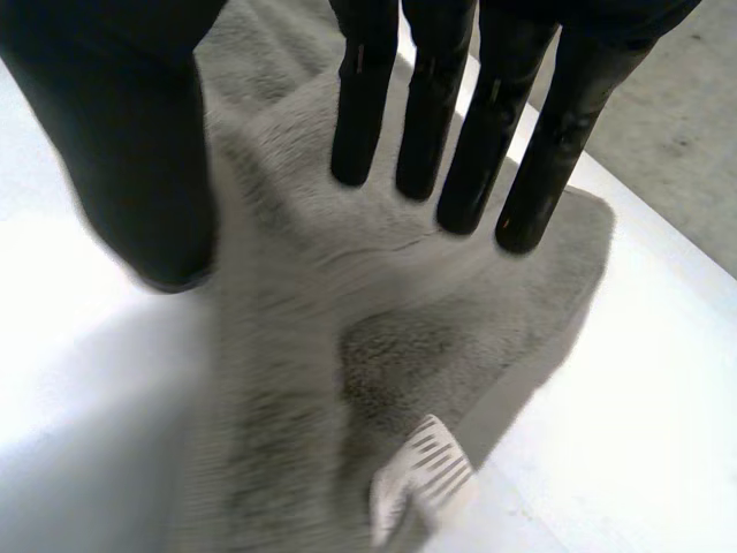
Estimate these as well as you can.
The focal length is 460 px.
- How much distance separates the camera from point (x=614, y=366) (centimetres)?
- 27.0 cm
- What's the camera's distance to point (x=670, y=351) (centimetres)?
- 31.9 cm
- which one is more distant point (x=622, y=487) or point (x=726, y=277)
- point (x=726, y=277)
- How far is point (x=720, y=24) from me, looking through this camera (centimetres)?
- 50.4 cm
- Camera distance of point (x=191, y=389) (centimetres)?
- 14.8 cm
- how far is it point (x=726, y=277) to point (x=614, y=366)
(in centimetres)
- 39.0 cm
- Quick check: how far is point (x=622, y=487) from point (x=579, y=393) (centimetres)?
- 4.7 cm
